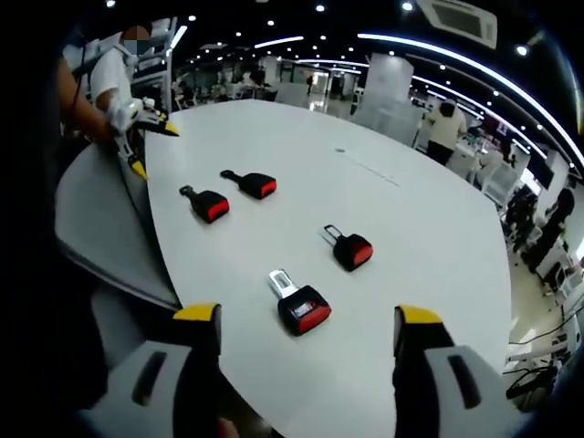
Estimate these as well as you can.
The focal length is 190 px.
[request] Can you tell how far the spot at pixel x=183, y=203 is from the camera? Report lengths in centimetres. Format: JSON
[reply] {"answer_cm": 35.0}
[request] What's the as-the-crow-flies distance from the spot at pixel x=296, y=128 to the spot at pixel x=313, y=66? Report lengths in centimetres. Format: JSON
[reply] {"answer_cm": 552.8}
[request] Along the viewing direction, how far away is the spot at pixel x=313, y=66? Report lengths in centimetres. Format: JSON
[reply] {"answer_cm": 434.9}
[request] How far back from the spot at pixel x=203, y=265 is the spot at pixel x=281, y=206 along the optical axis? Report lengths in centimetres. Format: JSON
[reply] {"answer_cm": 11.9}
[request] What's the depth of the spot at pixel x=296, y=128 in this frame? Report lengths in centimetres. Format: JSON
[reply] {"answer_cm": 84.4}
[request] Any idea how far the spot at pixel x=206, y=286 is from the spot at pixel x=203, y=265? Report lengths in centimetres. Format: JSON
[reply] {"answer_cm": 3.7}
